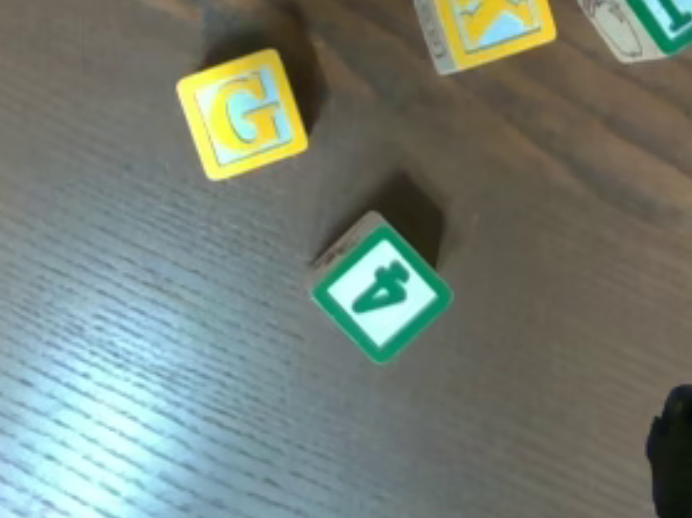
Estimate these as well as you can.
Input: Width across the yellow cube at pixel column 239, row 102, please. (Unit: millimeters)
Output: 30 millimeters
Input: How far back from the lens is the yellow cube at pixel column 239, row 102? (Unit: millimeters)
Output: 225 millimeters
